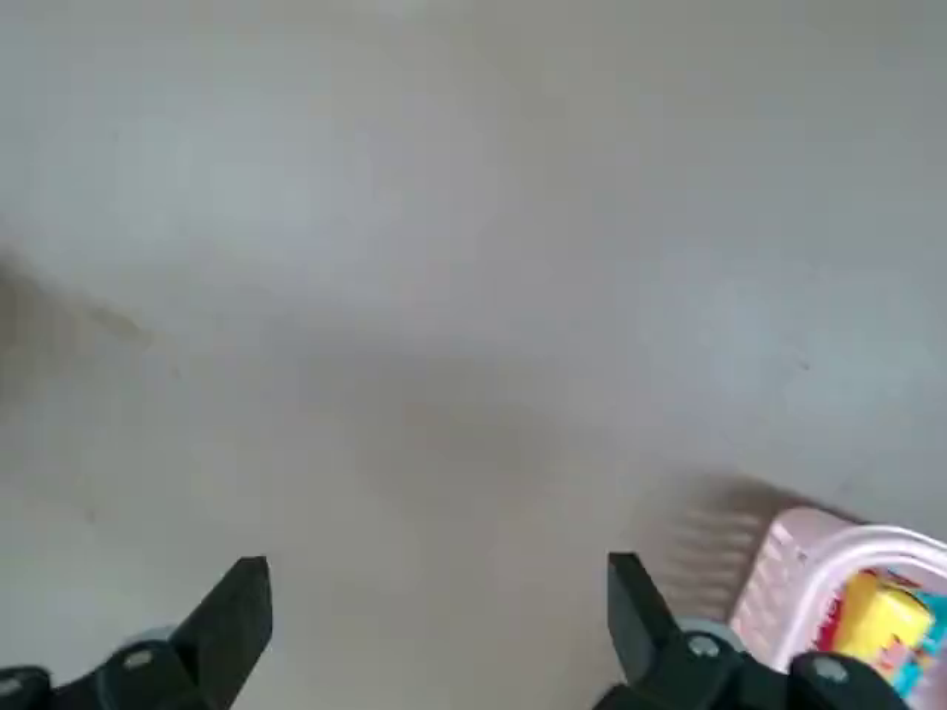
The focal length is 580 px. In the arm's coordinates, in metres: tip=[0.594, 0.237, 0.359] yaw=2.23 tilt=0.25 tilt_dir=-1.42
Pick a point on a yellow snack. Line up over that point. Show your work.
Yellow snack: at (885, 621)
Where the gripper would land: (555, 421)
Offset right in the picture ≈ 0.218 m
Offset up in the picture ≈ -0.116 m
Picture right, in the arm's axes = (cos(yaw), sin(yaw)) = (cos(2.23), sin(2.23)) = (-0.612, 0.790)
Picture up, in the arm's axes = (-sin(yaw), cos(yaw)) = (-0.790, -0.612)
Move = offset right × picture right + offset up × picture up = 0.218 × (-0.612, 0.790) + (-0.116) × (-0.790, -0.612) = (-0.042, 0.243) m
Target = tip + move = (0.594, 0.237) + (-0.042, 0.243) = (0.552, 0.480) m
Distance to move = √((-0.042)² + 0.243²) = 0.247 m
Lined up already (within 0.02 m)? 0.247 ≥ 0.02, so no
